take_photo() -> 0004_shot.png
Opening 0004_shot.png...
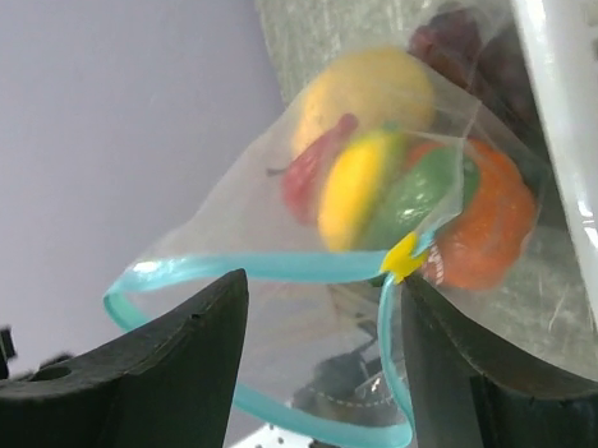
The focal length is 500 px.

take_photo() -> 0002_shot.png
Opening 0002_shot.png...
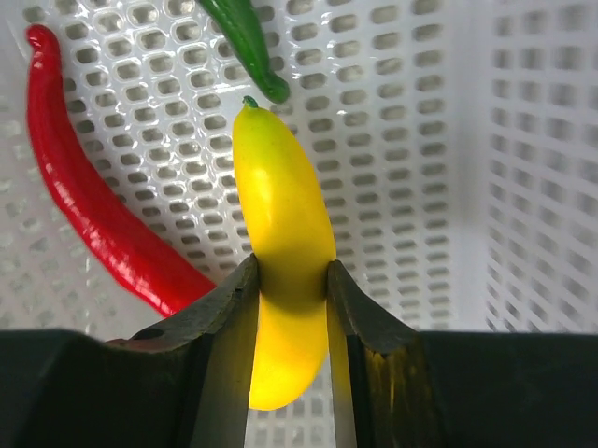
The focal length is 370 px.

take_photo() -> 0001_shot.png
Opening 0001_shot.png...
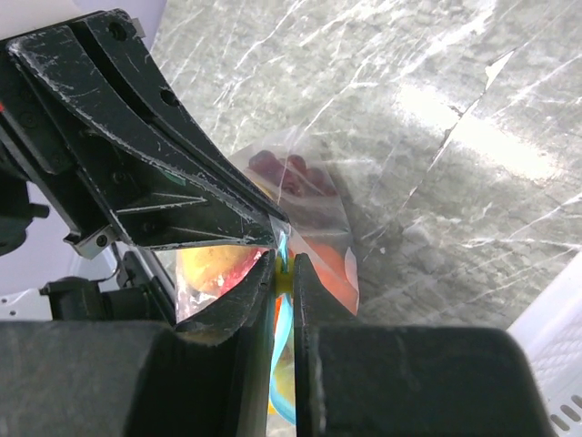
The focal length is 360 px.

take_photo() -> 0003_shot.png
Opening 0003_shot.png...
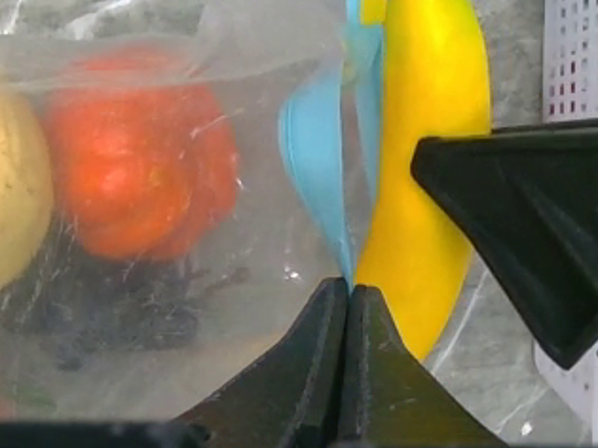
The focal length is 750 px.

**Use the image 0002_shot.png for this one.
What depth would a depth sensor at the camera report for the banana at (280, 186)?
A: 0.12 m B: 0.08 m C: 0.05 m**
A

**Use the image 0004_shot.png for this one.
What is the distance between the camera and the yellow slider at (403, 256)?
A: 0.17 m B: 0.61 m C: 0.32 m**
A

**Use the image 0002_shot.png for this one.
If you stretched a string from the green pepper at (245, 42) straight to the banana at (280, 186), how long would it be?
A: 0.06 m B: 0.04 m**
A

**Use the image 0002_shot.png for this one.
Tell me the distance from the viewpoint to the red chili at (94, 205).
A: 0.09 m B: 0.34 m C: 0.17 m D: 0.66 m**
C

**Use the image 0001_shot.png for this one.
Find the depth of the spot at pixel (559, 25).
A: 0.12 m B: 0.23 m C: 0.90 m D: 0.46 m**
B

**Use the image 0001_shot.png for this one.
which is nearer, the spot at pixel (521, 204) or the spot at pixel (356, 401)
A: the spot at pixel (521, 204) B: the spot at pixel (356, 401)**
B

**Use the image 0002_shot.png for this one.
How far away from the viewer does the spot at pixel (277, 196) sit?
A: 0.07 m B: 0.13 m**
B

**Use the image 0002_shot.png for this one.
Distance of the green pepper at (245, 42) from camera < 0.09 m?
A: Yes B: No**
B

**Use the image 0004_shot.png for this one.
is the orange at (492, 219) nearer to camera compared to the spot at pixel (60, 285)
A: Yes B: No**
A

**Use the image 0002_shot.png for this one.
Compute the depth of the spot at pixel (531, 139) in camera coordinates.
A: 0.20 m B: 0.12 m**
B

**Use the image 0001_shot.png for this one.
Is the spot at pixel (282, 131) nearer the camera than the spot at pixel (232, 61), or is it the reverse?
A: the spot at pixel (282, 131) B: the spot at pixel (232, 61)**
A

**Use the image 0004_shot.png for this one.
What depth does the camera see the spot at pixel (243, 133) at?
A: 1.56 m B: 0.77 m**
B

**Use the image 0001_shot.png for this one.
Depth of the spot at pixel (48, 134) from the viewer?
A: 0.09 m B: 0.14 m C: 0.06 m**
B

